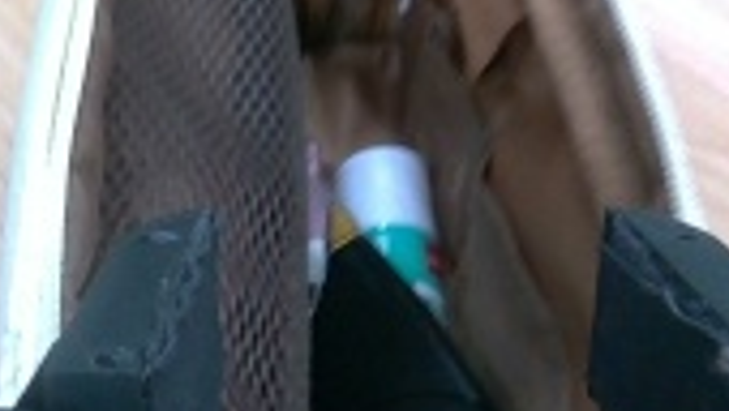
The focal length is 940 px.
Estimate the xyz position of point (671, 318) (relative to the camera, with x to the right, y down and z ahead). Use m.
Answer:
(0.027, 0.010, 0.083)

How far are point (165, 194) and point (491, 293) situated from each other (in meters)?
0.071

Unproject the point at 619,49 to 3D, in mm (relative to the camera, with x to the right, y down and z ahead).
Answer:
(40, -25, 149)

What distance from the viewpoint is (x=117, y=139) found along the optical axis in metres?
0.149

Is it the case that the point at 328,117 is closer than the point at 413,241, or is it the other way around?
the point at 413,241

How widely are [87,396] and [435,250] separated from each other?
0.533 ft

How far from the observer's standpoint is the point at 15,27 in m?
0.313

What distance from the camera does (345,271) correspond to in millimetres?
199

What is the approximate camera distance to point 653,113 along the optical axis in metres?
0.141

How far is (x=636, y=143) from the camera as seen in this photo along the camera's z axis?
0.144 m

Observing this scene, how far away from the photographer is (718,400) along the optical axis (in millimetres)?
76

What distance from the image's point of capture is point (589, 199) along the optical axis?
149 millimetres

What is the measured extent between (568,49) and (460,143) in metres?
0.053

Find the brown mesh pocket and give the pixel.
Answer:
(199,117)

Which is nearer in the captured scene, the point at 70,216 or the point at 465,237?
the point at 70,216

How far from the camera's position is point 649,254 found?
92mm

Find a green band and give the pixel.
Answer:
(405, 246)

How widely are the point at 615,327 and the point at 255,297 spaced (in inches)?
3.14
